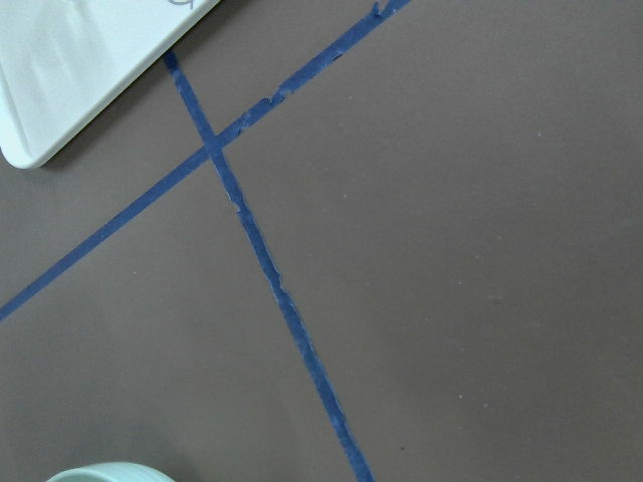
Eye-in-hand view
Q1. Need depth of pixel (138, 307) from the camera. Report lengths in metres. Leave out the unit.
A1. 0.328

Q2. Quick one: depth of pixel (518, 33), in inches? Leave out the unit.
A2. 9.1

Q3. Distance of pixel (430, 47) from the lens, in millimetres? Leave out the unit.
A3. 250

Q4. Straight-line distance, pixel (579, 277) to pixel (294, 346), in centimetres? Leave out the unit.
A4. 15.6

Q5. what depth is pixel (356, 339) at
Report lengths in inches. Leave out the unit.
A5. 10.3

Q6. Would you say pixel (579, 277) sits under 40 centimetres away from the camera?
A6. Yes.

